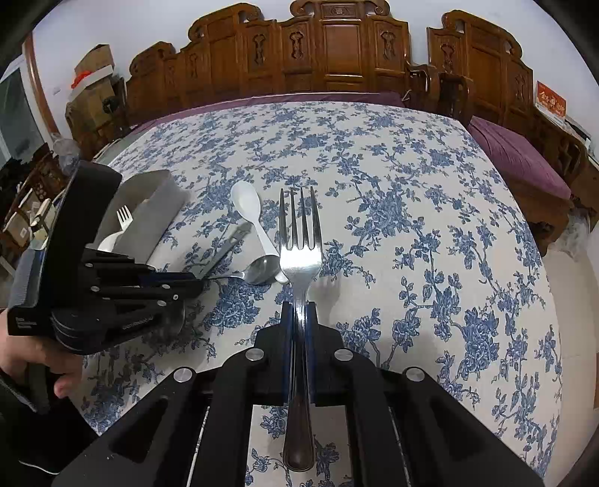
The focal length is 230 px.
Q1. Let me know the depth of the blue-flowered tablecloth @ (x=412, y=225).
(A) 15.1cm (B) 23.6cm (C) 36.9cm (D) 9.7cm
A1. B

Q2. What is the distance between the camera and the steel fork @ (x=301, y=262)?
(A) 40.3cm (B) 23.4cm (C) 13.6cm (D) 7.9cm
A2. C

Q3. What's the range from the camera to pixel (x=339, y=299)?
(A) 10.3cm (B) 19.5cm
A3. B

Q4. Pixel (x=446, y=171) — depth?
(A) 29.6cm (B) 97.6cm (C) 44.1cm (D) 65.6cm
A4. A

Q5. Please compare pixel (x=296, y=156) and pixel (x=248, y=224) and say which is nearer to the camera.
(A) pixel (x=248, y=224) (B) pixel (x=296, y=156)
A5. A

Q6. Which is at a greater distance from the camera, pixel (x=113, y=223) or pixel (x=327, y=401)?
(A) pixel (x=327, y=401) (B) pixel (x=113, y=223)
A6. B

